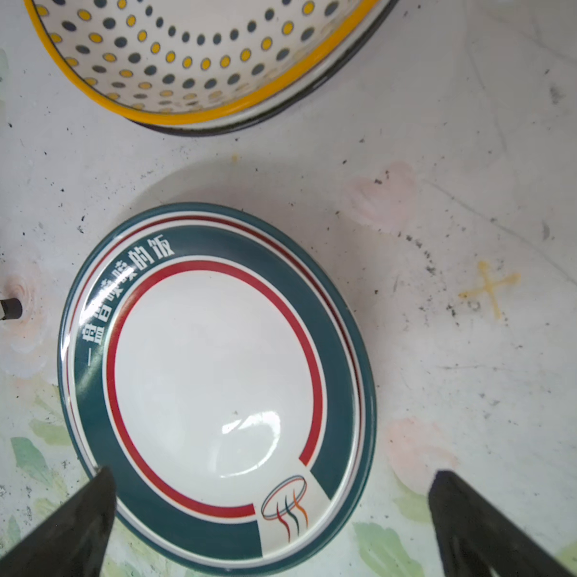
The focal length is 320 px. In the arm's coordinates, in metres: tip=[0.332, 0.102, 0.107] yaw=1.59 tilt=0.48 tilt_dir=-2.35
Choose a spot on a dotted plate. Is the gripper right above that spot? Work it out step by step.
Dotted plate: pixel (201, 60)
Where the gripper would land: (320, 392)
Offset right in the picture ≈ -0.059 m
Offset up in the picture ≈ 0.152 m
Picture right, in the arm's axes = (cos(yaw), sin(yaw)) = (cos(1.59), sin(1.59)) = (-0.019, 1.000)
Picture up, in the arm's axes = (-sin(yaw), cos(yaw)) = (-1.000, -0.019)
Move = offset right × picture right + offset up × picture up = -0.059 × (-0.019, 1.000) + 0.152 × (-1.000, -0.019) = (-0.151, -0.062) m
New position = tip + move = (0.332, 0.102) + (-0.151, -0.062) = (0.181, 0.040) m
Distance to move = √((-0.151)² + (-0.062)²) = 0.163 m
Lined up (within 0.02 m)? 0.163 ≥ 0.02, so no
